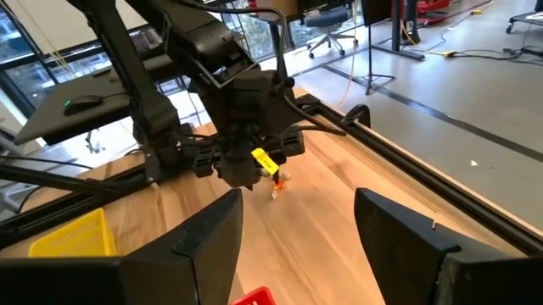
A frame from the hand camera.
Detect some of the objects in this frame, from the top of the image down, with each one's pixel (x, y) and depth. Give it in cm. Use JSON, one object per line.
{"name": "black office chair", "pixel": [329, 21], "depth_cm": 317.9}
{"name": "black computer mouse", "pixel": [79, 104], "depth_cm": 87.8}
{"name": "black desk", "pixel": [48, 122], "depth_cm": 86.7}
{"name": "yellow plastic basket", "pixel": [89, 235], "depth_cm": 46.3}

